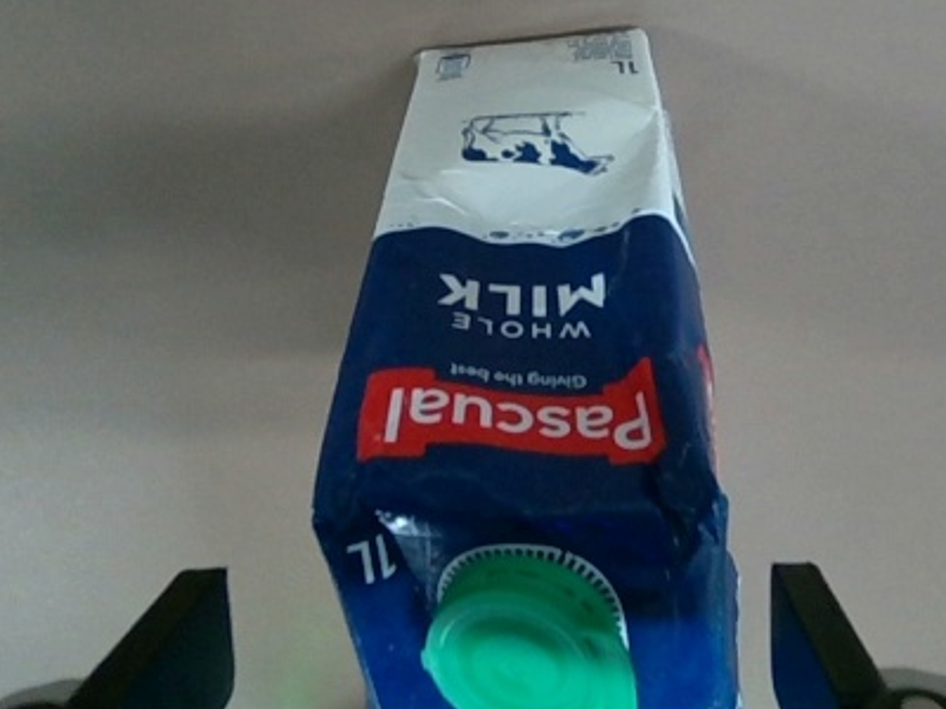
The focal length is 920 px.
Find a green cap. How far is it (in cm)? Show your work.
Pixel: (526, 636)
Endpoints: (424, 645), (627, 645)
Apparent span = 627 - 424 = 203 px
True span ≈ 3.2 cm
Distance from the camera = focal length · true span / apparent span = 920 · 3.2 / 203 = 14.5 cm
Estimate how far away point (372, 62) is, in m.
0.30
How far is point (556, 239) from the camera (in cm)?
20.2
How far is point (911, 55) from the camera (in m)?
0.30
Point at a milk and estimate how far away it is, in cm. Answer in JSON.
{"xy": [530, 483], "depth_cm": 14.9}
